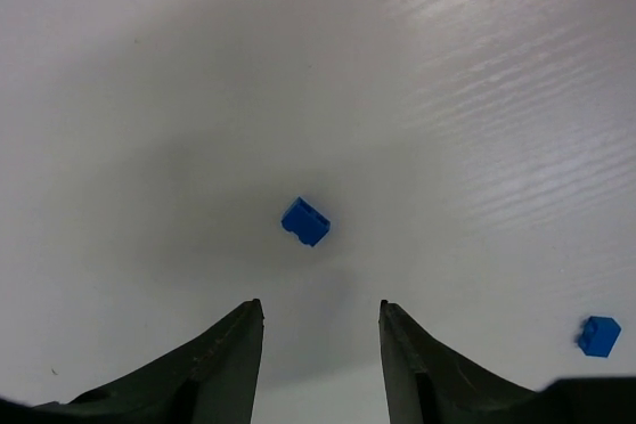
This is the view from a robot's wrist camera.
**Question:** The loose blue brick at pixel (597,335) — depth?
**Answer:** 7.3 inches

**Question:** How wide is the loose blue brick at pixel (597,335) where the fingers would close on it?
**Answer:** 0.6 inches

